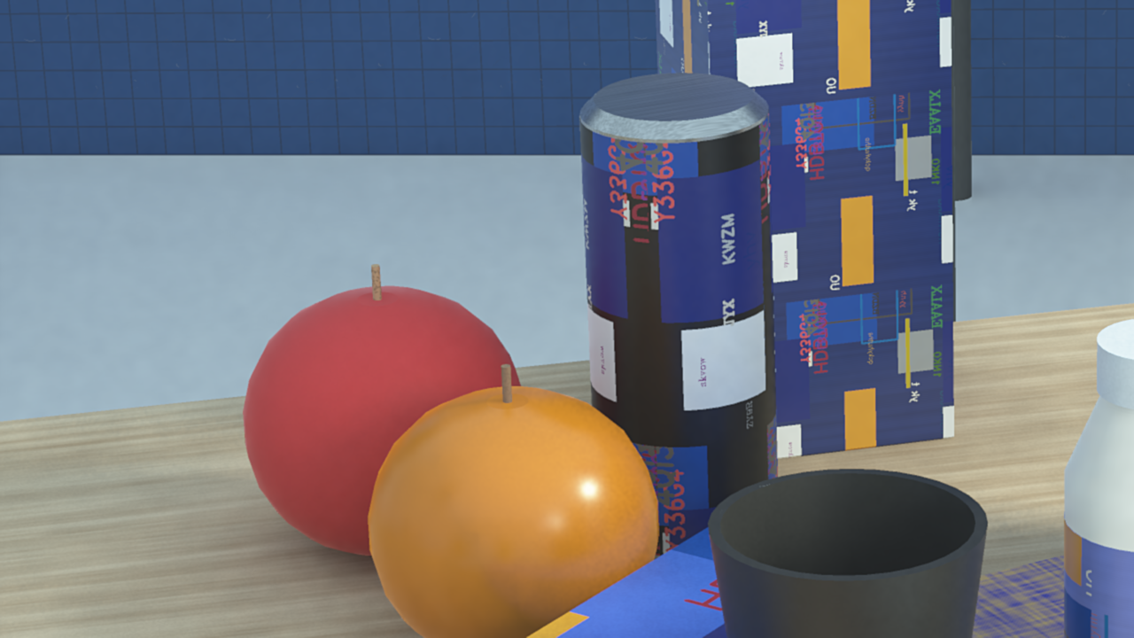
Query: Which sits in front relative to the camera, the can at (682, 285) or the point at (279, 285)?
(A) the point at (279, 285) (B) the can at (682, 285)
Result: (B)
Query: Which sits in front relative to the camera, the point at (961, 299) or the point at (605, 610)?
(A) the point at (605, 610) (B) the point at (961, 299)
Result: (A)
Query: Which sits in front relative to the camera, the point at (1073, 28) or the point at (931, 365)?
(A) the point at (1073, 28) (B) the point at (931, 365)
Result: (B)
Query: Which sits in front relative to the camera, the point at (631, 89) or the point at (1121, 111)?
(A) the point at (1121, 111) (B) the point at (631, 89)
Result: (B)
Query: In three-dimensional space, how far apart are the point at (1121, 111) and the point at (631, 89)?
(A) 2.3 m (B) 10.8 m (C) 5.0 m
Result: (A)
Query: dist the point at (279, 285) to the can at (682, 285)?
(A) 2.1 m (B) 4.2 m (C) 2.9 m (D) 1.5 m
Result: (A)
Query: What is the true 3D distance from the point at (1073, 28) to the point at (605, 610)?
(A) 1.2 m (B) 2.4 m
Result: (B)
